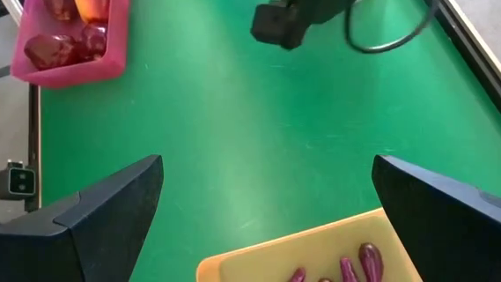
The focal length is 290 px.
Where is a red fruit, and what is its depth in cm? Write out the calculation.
Location: (50, 49)
Edges: (27, 55), (75, 45)
Span in pixels = √((75 − 27)² + (55 − 45)²) = 49 px
Actual span ≈ 8.5 cm
Depth = focal length × actual span / span in pixels = 290 × 8.5 / 49 = 50.3 cm
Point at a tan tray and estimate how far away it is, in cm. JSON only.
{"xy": [265, 263], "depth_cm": 38.7}
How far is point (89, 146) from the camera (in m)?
0.49
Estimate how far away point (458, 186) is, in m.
0.08
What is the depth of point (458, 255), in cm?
7.0
